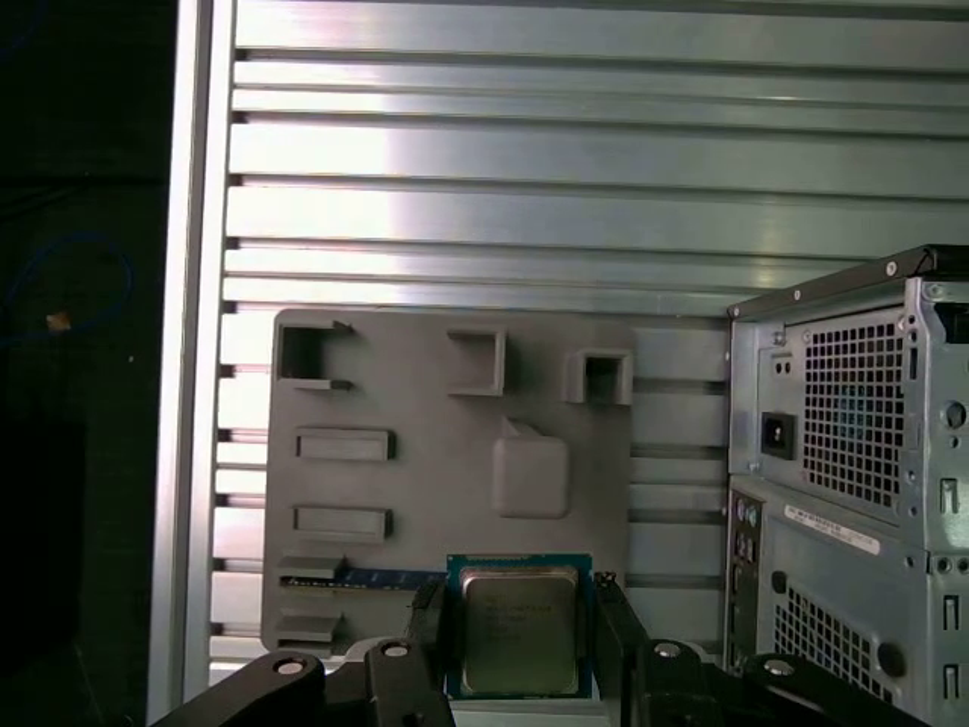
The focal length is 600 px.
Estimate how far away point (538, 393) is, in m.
0.36
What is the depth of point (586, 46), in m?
0.37
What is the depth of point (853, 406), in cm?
26.2
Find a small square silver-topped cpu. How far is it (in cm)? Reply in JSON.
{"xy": [520, 609], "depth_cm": 14.8}
